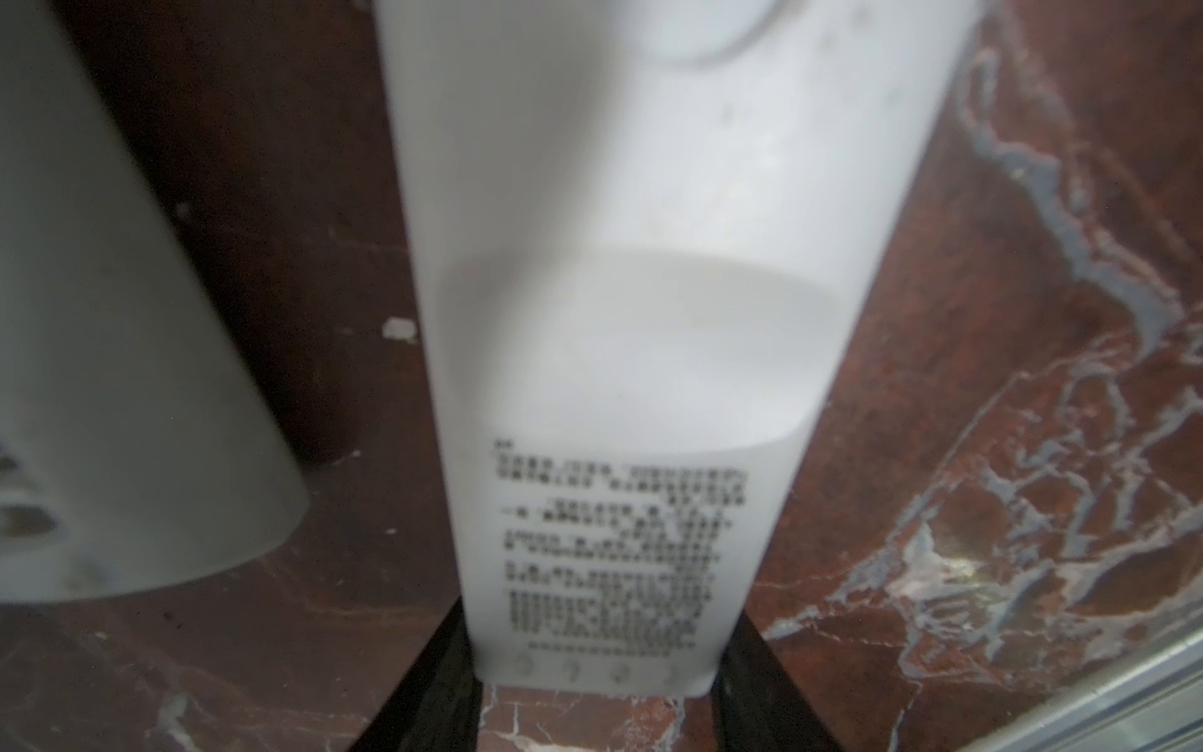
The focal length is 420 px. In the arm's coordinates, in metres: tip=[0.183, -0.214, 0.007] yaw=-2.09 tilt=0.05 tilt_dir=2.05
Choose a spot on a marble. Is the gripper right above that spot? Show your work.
Marble: at (984, 552)
Going straight down, the gripper lands at: (595, 605)
Offset right in the picture ≈ 0.080 m
Offset up in the picture ≈ 0.018 m
Picture right, in the arm's axes = (cos(yaw), sin(yaw)) = (cos(-2.09), sin(-2.09)) = (-0.496, -0.868)
Picture up, in the arm's axes = (-sin(yaw), cos(yaw)) = (0.868, -0.496)
Move = offset right × picture right + offset up × picture up = 0.080 × (-0.496, -0.868) + 0.018 × (0.868, -0.496) = (-0.024, -0.078) m
Goal = tip + move = (0.183, -0.214) + (-0.024, -0.078) = (0.159, -0.292) m
Distance to move = √((-0.024)² + (-0.078)²) = 0.082 m
Lined up (within 0.02 m)? 0.082 ≥ 0.02, so no
